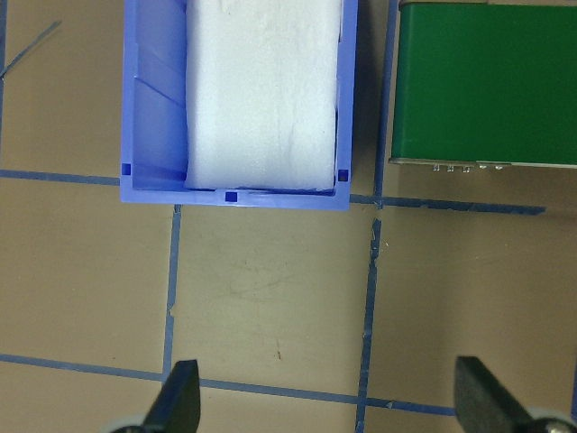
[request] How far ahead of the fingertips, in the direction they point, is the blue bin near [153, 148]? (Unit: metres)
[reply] Something like 0.256 m.
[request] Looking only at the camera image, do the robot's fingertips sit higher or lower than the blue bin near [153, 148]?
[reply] The robot's fingertips are lower in the camera image.
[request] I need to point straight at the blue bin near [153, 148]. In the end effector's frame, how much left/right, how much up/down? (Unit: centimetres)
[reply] To line the gripper up with the blue bin near [153, 148] in its own frame, it should move 14.7 cm to the left and 9.7 cm up.
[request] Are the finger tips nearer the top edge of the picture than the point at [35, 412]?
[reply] Yes.
